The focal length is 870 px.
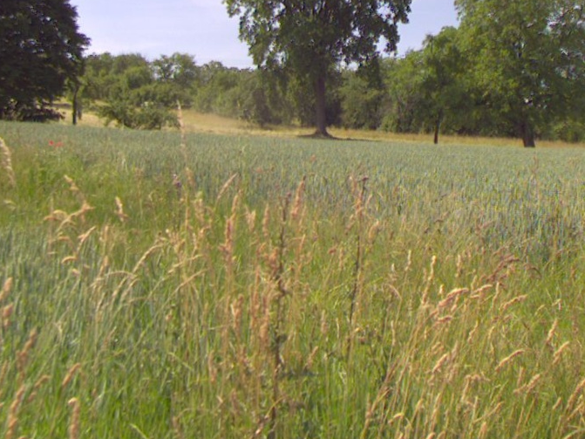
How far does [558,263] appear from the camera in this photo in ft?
20.1

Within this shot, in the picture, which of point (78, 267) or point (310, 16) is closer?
point (78, 267)

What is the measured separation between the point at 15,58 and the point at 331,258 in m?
37.6

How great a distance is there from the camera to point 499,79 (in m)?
65.2

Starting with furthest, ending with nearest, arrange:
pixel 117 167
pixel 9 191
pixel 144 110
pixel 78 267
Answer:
pixel 144 110 > pixel 117 167 > pixel 9 191 > pixel 78 267

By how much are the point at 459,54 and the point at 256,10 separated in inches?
710

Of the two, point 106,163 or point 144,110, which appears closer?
point 106,163

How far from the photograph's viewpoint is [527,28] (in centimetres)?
6555

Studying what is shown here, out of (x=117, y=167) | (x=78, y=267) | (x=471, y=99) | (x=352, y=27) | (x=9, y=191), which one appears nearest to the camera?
(x=78, y=267)

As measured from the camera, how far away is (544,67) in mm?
64467

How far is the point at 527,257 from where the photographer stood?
677cm

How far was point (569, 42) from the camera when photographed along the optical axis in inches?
2567

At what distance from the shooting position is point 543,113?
6714 centimetres

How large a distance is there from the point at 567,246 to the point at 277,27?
7438 cm

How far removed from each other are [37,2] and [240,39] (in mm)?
33146

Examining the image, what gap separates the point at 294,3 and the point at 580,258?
70.1 m

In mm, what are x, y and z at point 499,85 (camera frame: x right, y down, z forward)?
(15510, -9711, 64769)

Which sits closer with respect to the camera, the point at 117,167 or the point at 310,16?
the point at 117,167

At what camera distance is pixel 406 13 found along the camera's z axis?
6819 centimetres

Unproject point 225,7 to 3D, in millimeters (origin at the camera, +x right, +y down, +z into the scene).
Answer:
(-5673, -17341, 72287)

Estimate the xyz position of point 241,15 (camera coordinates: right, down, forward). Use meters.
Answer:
(-4.30, -16.75, 72.77)

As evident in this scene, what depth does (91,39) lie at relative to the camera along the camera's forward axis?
45298 millimetres

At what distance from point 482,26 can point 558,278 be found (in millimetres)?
68369
